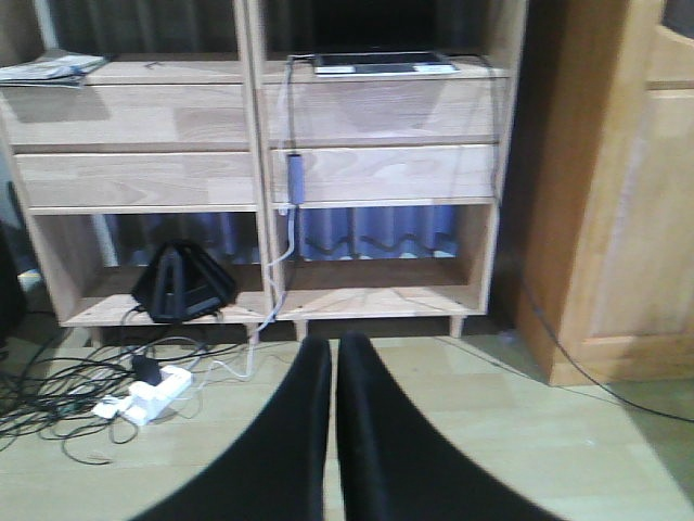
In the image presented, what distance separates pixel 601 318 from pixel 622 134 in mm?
467

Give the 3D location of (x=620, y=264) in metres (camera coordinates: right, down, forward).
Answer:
(0.655, 0.058, 1.234)

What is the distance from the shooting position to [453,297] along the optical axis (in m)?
1.56

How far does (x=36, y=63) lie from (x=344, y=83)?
28.31 inches

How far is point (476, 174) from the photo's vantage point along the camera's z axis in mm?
1298

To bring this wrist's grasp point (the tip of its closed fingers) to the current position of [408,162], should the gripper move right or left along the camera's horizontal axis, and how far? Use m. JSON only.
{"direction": "right", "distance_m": 0.175}

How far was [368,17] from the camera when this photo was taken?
51.49 inches

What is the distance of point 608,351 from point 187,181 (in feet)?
3.69

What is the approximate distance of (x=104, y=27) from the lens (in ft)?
4.88

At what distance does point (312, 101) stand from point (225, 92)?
195mm

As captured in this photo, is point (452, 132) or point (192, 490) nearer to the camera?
point (192, 490)

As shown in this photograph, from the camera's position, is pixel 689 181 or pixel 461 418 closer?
pixel 689 181

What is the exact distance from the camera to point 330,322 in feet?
5.39

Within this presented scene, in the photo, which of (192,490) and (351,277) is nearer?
(192,490)

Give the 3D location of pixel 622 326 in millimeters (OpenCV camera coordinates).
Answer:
(706, 214, 1322)

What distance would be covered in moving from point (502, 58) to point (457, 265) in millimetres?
690

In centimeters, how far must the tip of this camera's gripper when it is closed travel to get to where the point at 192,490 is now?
5.9

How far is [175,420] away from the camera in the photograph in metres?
1.32

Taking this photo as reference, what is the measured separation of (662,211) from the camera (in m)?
1.17

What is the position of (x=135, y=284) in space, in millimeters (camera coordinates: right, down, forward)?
(-605, 140, 1628)

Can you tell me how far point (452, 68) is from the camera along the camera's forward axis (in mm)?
1148

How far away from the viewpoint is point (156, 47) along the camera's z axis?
151.8cm

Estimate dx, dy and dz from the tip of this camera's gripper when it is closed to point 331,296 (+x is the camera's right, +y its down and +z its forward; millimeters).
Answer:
(-10, 143, 1464)

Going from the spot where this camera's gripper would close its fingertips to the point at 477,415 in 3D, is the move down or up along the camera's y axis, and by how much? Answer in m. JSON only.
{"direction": "down", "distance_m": 0.403}

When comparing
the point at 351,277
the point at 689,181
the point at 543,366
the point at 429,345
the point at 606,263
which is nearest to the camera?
the point at 689,181

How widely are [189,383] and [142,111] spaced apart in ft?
2.31

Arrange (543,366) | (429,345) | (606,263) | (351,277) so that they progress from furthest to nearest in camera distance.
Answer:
(351,277)
(429,345)
(543,366)
(606,263)
